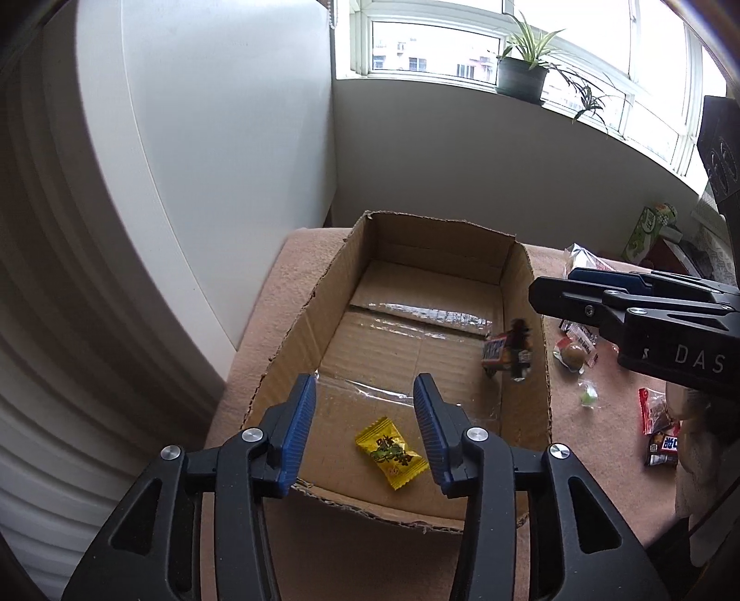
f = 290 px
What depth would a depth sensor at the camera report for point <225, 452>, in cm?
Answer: 6.4 centimeters
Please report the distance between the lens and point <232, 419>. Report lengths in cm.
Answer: 20.0 centimeters
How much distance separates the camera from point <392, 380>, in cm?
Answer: 21.8 centimeters
